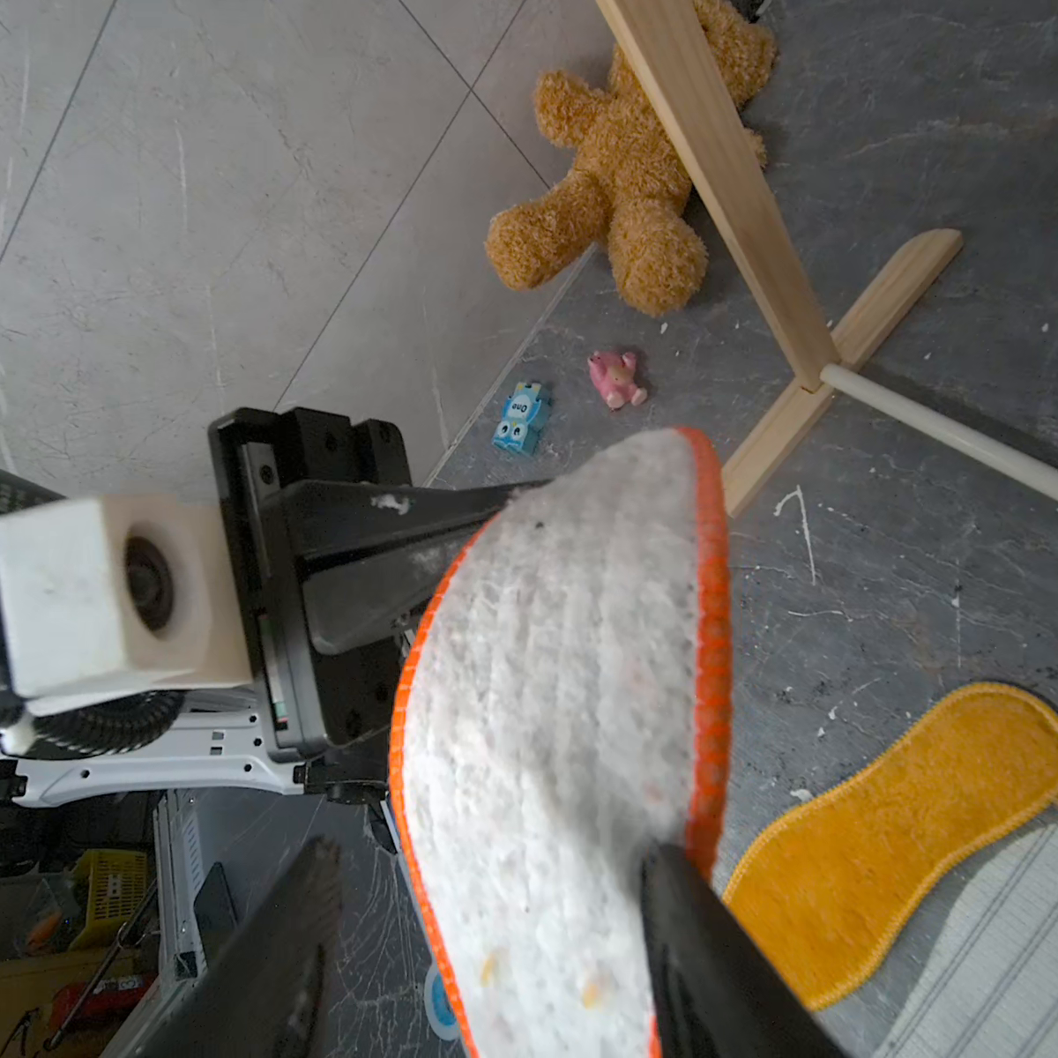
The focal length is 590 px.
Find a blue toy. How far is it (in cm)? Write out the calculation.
Position in the image: (520, 428)
Opposite edges: (510, 450), (538, 383)
Span in the image = √((538 − 510)² + (450 − 383)²) = 73 px
Actual span ≈ 7.2 cm
Depth = focal length × actual span / span in the image = 590 × 7.2 / 73 = 58.2 cm
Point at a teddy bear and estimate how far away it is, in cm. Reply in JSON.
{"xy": [620, 196], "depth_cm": 53.7}
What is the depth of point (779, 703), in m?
0.39
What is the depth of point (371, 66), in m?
0.52
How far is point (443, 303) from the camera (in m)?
0.67
